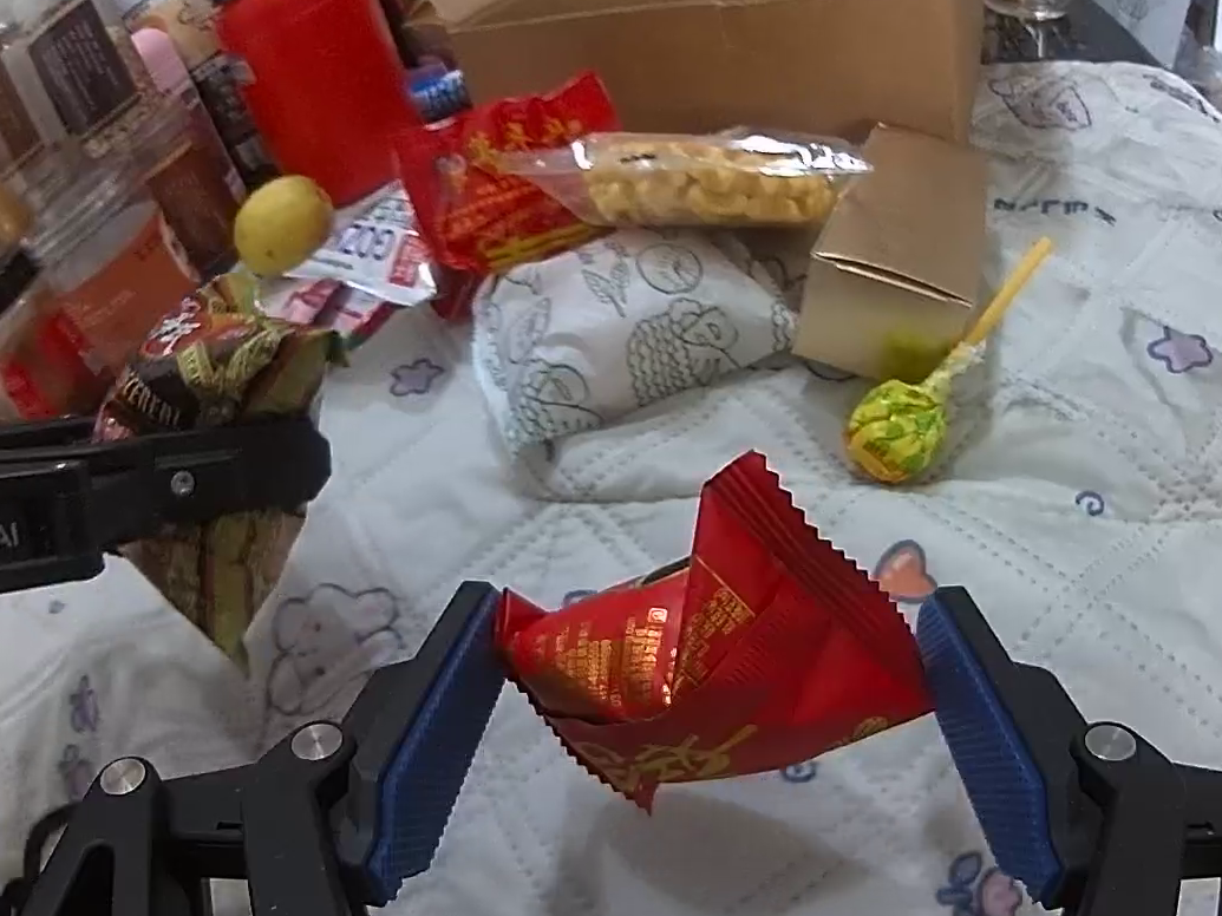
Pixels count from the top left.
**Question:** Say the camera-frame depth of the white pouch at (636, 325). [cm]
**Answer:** 20.6cm

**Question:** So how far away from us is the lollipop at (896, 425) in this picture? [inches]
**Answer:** 7.0in

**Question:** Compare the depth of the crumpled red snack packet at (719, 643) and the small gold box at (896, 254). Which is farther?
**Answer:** the small gold box

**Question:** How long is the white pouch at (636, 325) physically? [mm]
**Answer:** 96mm

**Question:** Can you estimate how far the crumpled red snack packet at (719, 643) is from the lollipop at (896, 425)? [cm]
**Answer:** 10.0cm

